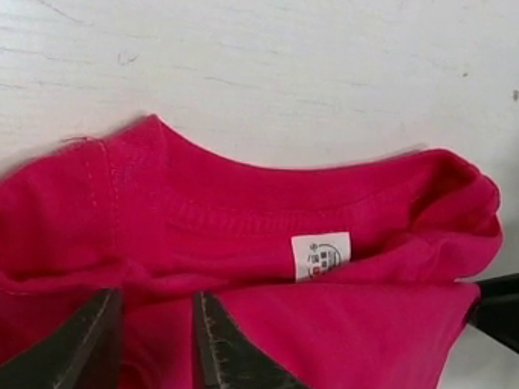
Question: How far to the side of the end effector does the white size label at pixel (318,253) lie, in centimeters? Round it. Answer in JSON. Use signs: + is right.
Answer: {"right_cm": 6}

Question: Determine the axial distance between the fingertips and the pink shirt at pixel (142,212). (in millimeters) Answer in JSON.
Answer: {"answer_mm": 39}

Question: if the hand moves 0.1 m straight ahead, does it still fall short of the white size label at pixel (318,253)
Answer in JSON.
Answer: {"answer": false}

